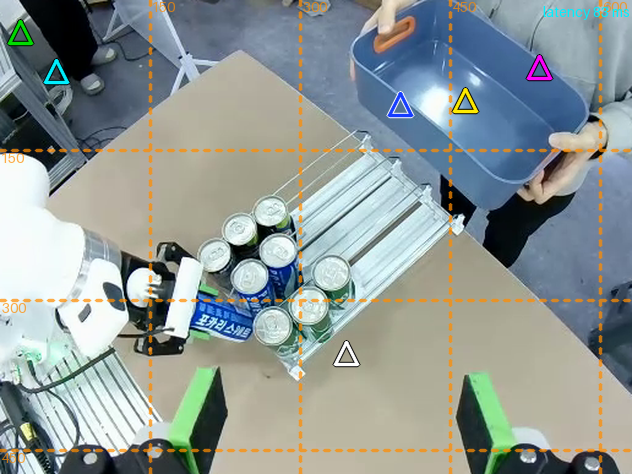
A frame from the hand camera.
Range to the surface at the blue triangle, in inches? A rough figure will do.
21

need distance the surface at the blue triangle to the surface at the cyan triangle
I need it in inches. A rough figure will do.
106

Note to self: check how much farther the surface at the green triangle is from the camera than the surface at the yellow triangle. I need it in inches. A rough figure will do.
58

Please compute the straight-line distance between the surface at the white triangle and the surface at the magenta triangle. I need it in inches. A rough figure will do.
20

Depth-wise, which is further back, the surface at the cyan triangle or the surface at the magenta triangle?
surface at the cyan triangle

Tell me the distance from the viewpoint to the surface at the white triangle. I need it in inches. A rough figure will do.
26

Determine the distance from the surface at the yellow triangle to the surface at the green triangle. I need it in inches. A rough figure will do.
108

